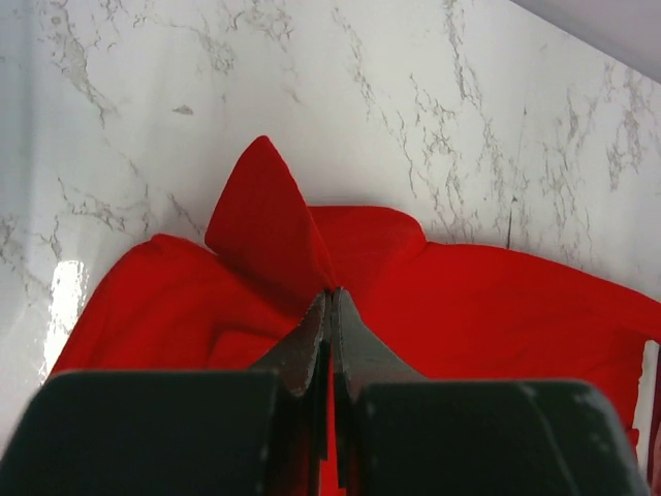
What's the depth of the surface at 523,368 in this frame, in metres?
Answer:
0.378 metres
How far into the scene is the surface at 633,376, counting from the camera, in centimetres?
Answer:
46.1 centimetres
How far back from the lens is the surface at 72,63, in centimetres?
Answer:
22.7 centimetres
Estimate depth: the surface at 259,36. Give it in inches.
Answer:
10.6 inches
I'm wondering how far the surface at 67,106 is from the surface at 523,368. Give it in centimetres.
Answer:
41.0 centimetres
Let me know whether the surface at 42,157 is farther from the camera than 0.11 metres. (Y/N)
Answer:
Y
